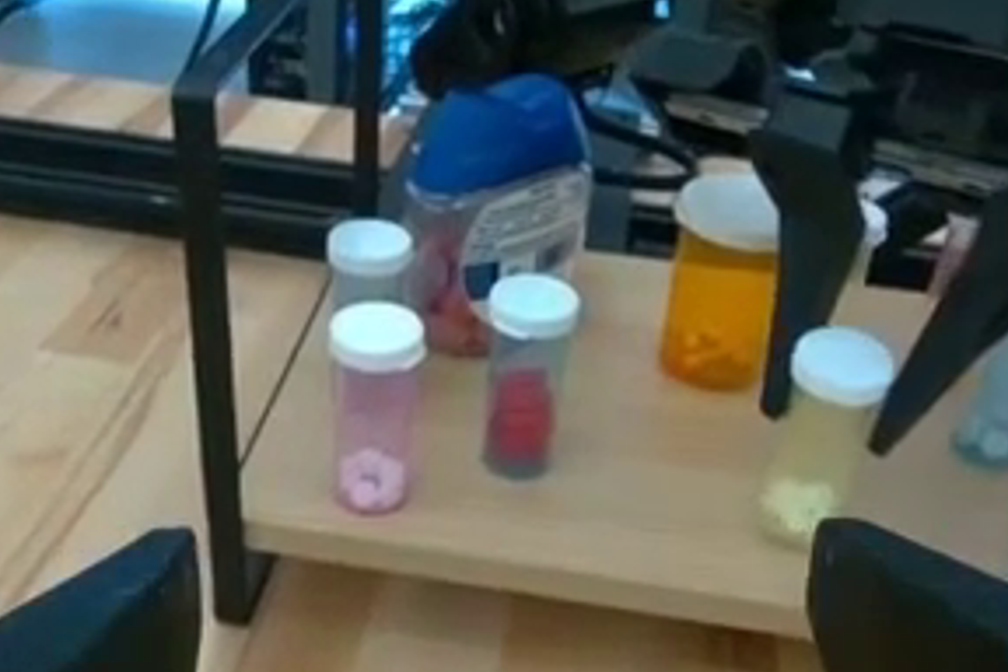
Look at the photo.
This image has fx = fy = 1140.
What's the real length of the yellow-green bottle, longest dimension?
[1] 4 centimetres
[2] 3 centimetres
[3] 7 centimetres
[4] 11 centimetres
[3] 7 centimetres
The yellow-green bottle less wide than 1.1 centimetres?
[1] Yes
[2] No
[2] No
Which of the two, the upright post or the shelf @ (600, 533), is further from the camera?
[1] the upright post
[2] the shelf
[2] the shelf
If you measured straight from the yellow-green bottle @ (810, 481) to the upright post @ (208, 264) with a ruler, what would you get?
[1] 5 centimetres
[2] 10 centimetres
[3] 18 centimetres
[3] 18 centimetres
